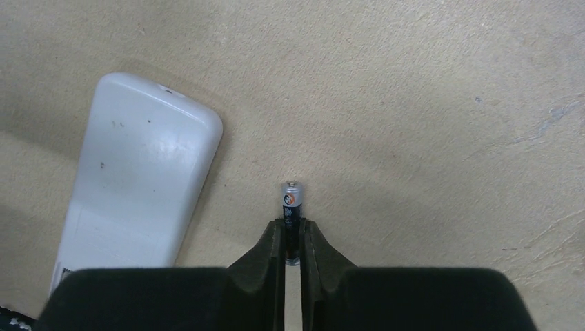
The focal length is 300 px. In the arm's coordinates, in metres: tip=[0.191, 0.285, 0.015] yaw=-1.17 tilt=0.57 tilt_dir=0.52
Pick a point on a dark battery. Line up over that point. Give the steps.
Dark battery: at (291, 186)
Going straight down, the gripper lands at: (295, 218)
Error right in the picture ≈ -0.002 m
Error up in the picture ≈ 0.017 m
Picture right, in the arm's axes = (cos(yaw), sin(yaw)) = (cos(-1.17), sin(-1.17)) = (0.390, -0.921)
Picture up, in the arm's axes = (-sin(yaw), cos(yaw)) = (0.921, 0.390)
Move = error right · picture right + error up · picture up = -0.002 · (0.390, -0.921) + 0.017 · (0.921, 0.390) = (0.015, 0.008) m
Goal = tip + move = (0.191, 0.285) + (0.015, 0.008) = (0.206, 0.293) m
Length of the move = √(0.015² + 0.008²) = 0.017 m
Lined up before the move (within 0.02 m)? 0.017 < 0.02, so yes
